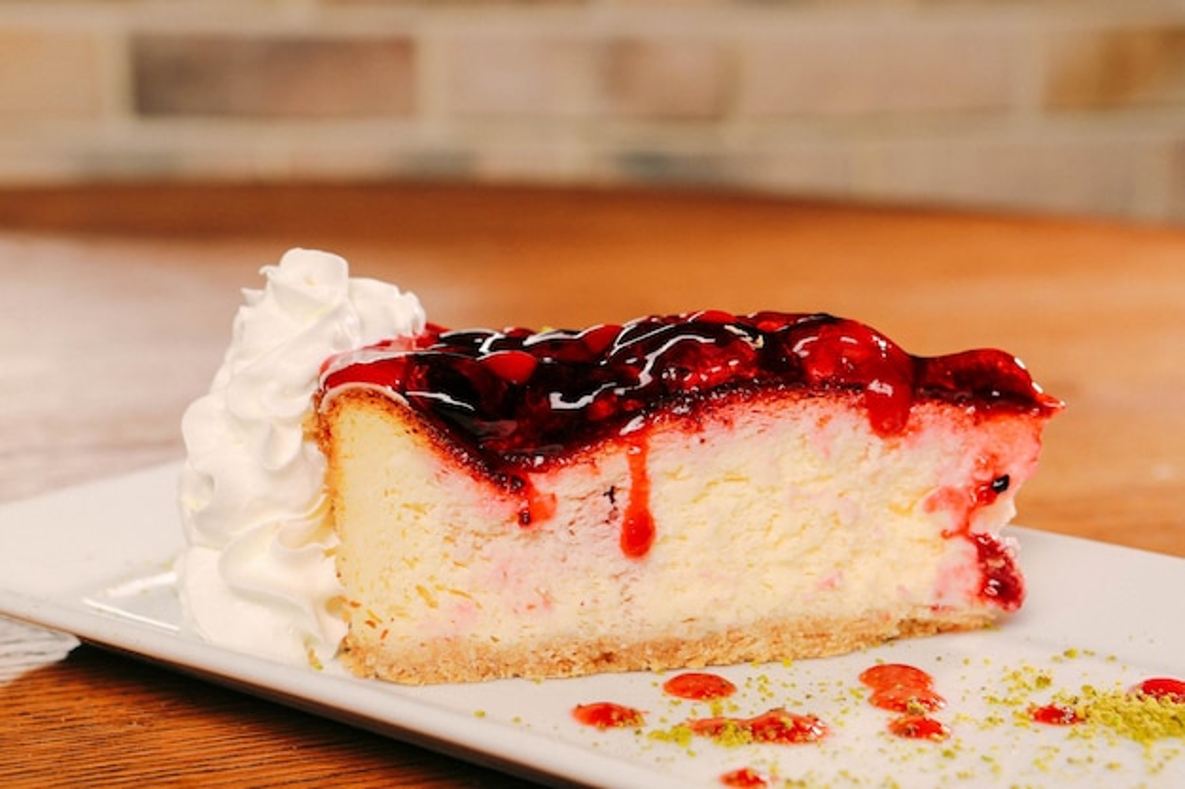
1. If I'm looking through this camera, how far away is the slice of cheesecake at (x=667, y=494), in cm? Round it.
39 centimeters
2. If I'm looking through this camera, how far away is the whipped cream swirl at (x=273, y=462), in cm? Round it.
39 centimeters
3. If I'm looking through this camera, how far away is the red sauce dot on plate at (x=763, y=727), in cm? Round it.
36 centimeters
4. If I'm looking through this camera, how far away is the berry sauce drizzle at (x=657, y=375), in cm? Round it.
39 centimeters
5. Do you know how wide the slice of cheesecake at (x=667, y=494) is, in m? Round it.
0.06 meters
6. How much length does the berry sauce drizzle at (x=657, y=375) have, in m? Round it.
0.11 meters
